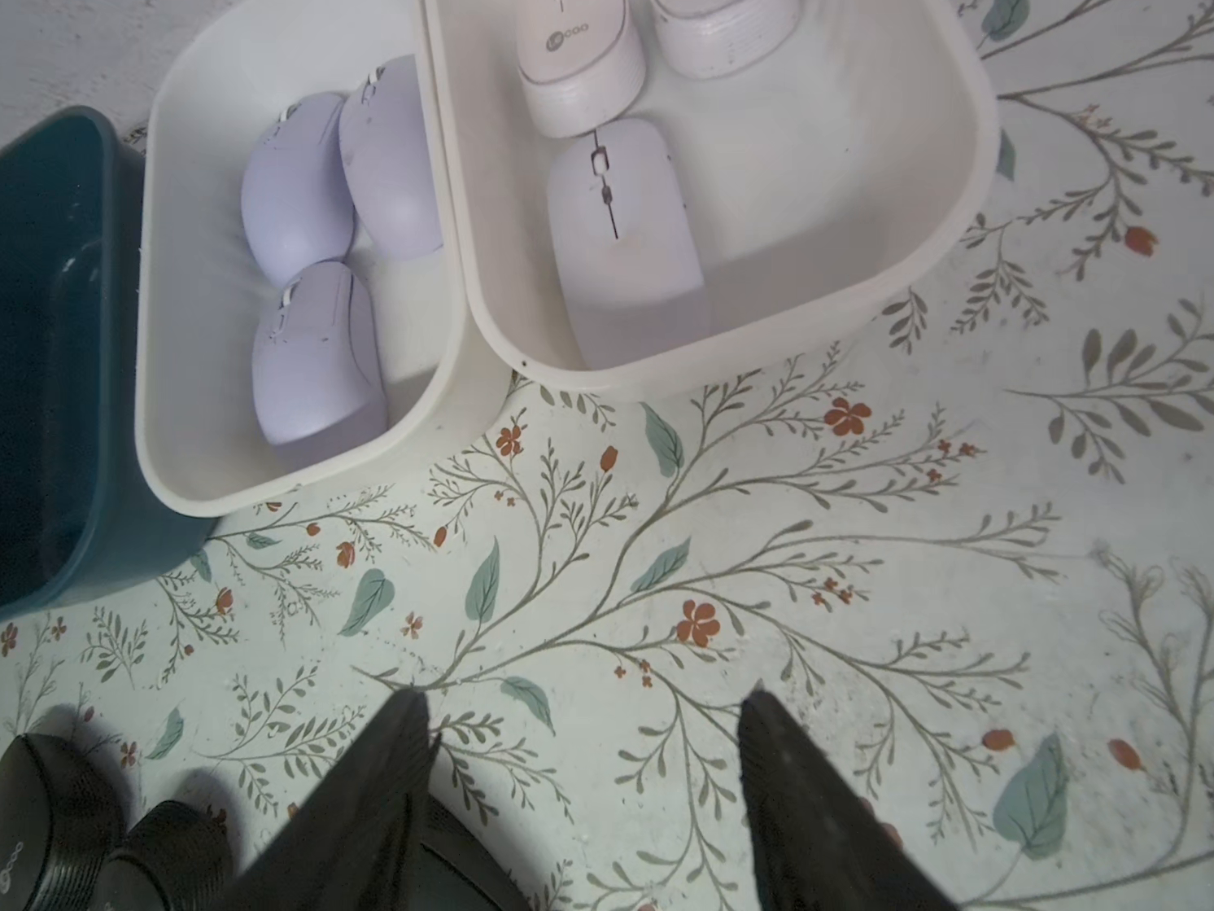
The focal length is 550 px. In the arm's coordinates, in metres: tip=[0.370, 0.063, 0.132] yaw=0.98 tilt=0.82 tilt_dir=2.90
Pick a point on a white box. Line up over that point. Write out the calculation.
White box: at (928, 251)
Where the gripper would land: (698, 656)
Gap right in the image: about 0.077 m
Gap up in the image: about 0.102 m
Image right, in the arm's axes = (cos(yaw), sin(yaw)) = (cos(0.98), sin(0.98)) = (0.557, 0.830)
Image up, in the arm's axes = (-sin(yaw), cos(yaw)) = (-0.830, 0.557)
Move = gap right * image right + gap up * image up = 0.077 * (0.557, 0.830) + 0.102 * (-0.830, 0.557) = (-0.042, 0.121) m
Target = tip + move = (0.370, 0.063) + (-0.042, 0.121) = (0.328, 0.184) m
Length of the move = sqrt((-0.042)^2 + 0.121^2) = 0.128 m
Lined up before the move (within 0.02 m)? 0.128 >= 0.02, so no
